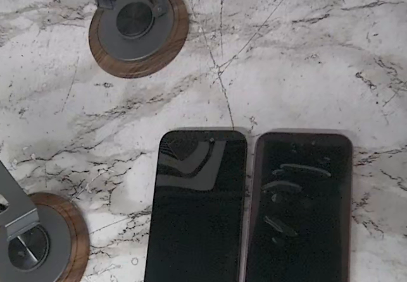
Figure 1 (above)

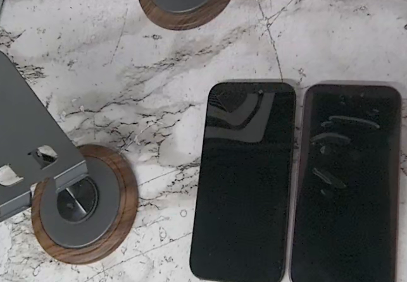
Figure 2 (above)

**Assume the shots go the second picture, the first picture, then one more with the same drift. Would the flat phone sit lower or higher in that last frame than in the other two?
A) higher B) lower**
B

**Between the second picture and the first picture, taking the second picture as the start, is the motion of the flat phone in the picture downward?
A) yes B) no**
A

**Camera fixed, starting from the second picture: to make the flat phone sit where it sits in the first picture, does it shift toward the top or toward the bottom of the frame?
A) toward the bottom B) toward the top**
A

